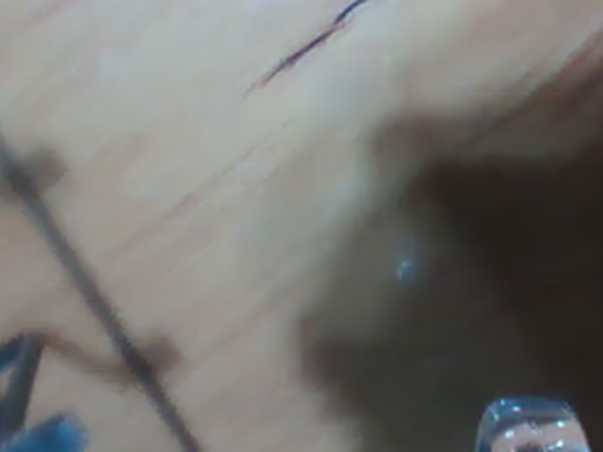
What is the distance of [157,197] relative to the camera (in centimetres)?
41.4

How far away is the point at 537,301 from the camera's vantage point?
422 millimetres

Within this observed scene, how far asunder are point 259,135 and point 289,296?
0.06m

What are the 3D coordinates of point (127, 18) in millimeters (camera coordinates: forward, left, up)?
(398, 61, 73)

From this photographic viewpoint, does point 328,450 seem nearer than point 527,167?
No

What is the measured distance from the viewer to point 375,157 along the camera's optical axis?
41.0cm

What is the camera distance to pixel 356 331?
0.42 meters

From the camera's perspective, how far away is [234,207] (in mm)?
414

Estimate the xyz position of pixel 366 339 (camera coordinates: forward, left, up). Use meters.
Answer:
(0.426, -0.025, -0.043)

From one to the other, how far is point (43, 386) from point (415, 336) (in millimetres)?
143

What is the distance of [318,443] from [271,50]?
0.15 metres

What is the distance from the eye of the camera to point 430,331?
1.395 ft

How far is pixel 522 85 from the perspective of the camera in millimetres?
403

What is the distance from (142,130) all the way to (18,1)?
2.40 inches

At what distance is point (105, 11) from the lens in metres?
0.40

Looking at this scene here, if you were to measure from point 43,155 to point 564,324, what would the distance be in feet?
0.67

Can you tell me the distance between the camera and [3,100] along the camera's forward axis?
40.5 centimetres

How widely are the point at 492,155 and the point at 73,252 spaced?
0.16m

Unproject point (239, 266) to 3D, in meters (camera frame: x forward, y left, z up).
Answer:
(0.420, 0.023, -0.015)

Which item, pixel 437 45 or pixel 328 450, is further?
pixel 328 450

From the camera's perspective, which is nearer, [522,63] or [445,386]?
[522,63]
